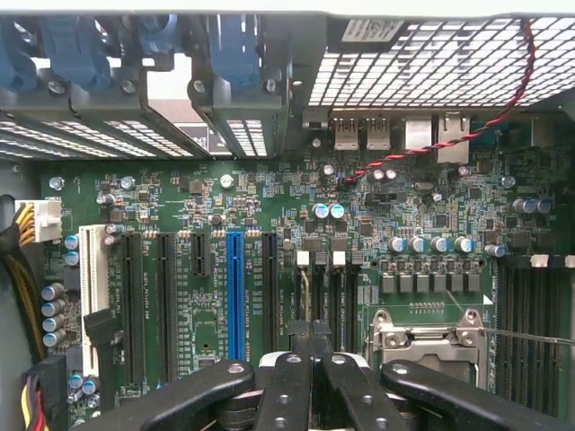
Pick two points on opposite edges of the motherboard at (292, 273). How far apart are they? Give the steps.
Physical span: about 27.8 cm
Edges: (46, 282), (496, 266)
Span in pixels = sqrt((496 - 46)^2 + (282 - 266)^2) = 450 px
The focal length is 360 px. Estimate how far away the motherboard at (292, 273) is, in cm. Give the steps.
Depth = focal length * physical span / span in pixels = 360 * 27.8 / 450 = 22.2 cm
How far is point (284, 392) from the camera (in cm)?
8.6
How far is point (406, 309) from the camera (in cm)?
21.9
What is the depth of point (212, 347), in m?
0.218
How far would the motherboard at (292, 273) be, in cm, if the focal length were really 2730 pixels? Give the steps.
Depth = focal length * physical span / span in pixels = 2730 * 27.8 / 450 = 168.7 cm
